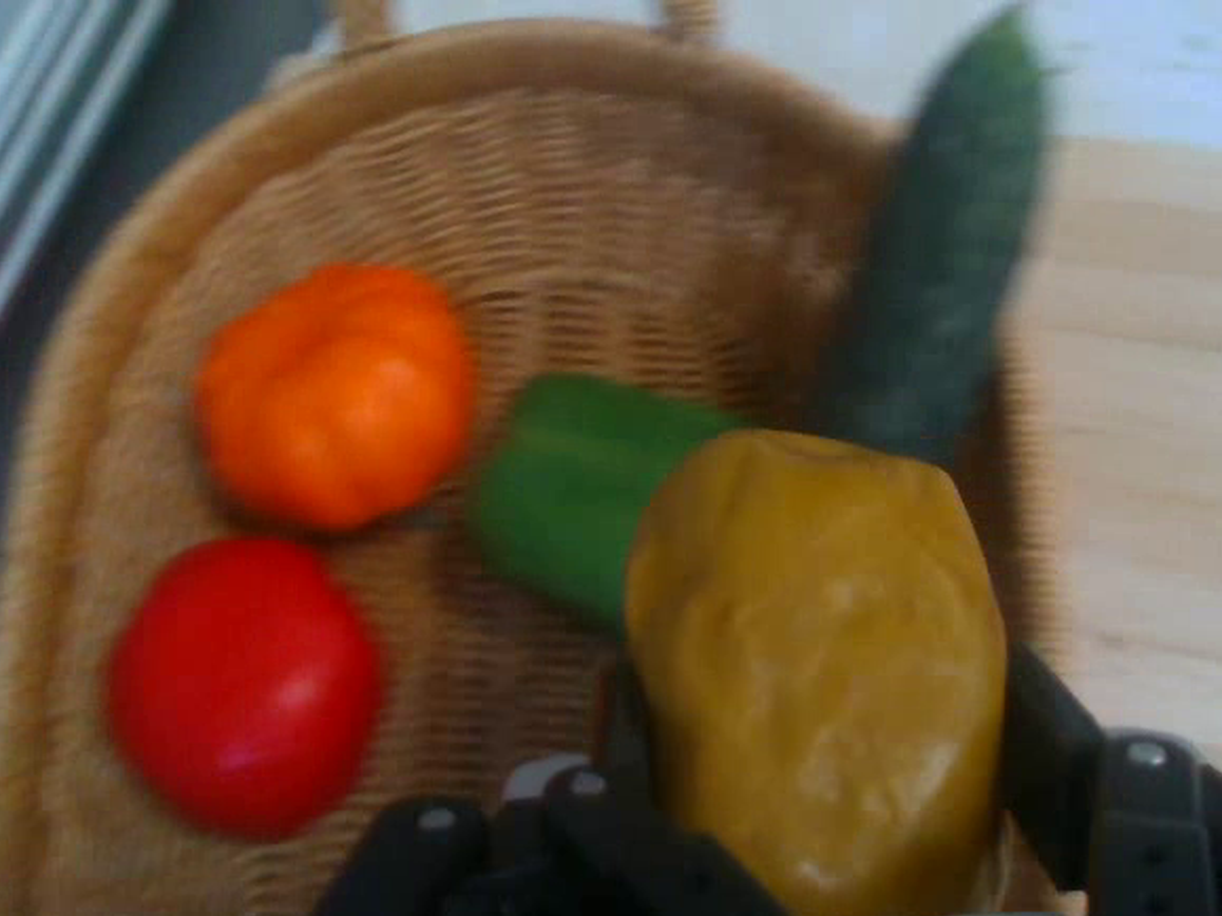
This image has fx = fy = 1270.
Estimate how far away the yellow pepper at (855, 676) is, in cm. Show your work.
Actual size ≈ 4.5 cm
Edges: (640, 676), (1005, 676)
Apparent size = 1005 - 640 = 365 px
Depth = focal length · actual size / apparent size = 1270 · 4.5 / 365 = 15.7 cm
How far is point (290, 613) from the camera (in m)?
0.32
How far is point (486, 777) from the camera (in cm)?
36.4
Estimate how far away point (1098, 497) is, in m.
0.37
